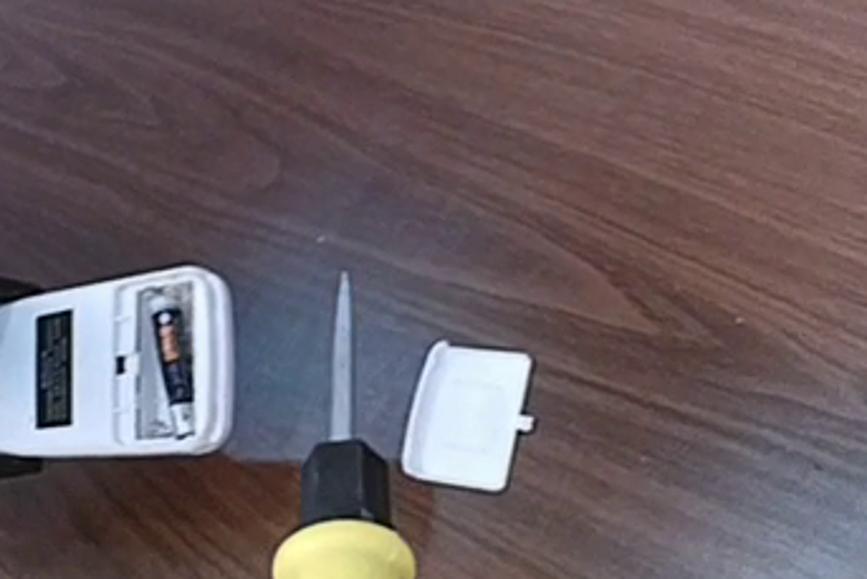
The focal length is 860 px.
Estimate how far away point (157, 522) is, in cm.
31.7
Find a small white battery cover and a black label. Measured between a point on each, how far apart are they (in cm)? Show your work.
Small white battery cover: at (463, 426), depth ≈ 28.6 cm
Black label: at (54, 329), depth ≈ 26.5 cm
Offset across the image ≈ 13.8 cm
Depth offset = 28.6 − 26.5 = 2.1 cm
Total distance = √(offset across the image² + depth offset²) = √(13.8² + 2.1²) = 14.0 cm
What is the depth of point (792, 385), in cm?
24.9
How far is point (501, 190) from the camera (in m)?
0.33
